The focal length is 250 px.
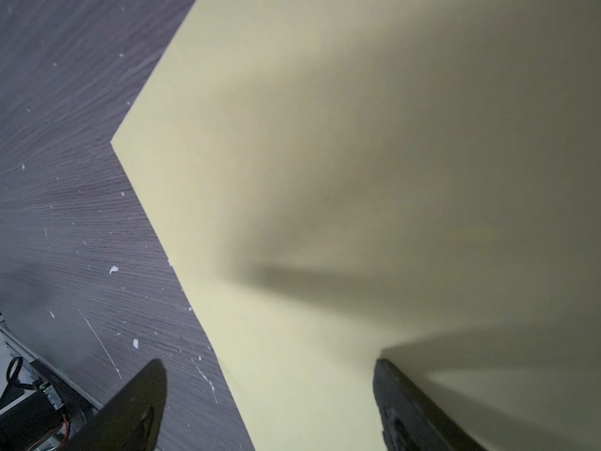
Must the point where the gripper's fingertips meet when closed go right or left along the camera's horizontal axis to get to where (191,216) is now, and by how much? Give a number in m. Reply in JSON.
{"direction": "left", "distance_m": 0.042}

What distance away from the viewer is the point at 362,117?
0.08 metres

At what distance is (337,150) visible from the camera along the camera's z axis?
8.3 cm

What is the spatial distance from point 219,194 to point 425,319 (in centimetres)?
8.9

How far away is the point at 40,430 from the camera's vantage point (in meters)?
0.30

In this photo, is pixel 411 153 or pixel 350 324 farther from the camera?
pixel 350 324

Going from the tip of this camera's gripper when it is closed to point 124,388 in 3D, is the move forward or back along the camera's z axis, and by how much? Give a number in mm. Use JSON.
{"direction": "back", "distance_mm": 20}

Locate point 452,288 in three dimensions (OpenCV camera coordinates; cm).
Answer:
(4.5, 1.8, 8.1)

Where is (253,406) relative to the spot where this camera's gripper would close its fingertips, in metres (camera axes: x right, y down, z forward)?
(-0.015, 0.046, 0.048)

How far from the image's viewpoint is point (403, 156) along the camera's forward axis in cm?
7.6

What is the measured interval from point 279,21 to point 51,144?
0.627 feet

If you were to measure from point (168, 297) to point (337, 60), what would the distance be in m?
0.15

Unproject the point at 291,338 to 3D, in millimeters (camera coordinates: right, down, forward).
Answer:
(-5, 48, 114)

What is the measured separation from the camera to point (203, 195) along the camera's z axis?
4.42 inches

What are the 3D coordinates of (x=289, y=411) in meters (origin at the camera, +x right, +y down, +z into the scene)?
(-0.006, 0.089, 0.129)

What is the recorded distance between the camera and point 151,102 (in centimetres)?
11.0

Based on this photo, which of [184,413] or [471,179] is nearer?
[471,179]

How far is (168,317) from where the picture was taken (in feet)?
0.51

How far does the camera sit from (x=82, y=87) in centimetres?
12.8

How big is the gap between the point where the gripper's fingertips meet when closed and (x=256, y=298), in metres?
0.03

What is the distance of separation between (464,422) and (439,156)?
0.272 ft

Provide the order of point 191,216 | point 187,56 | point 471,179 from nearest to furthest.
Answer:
point 471,179, point 187,56, point 191,216

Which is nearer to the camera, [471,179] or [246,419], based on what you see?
[471,179]

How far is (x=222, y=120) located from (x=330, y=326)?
0.289 feet

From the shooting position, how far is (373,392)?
0.10 m

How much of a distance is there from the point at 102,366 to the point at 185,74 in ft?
0.96

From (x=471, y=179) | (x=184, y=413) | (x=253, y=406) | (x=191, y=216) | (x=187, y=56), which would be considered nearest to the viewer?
(x=471, y=179)
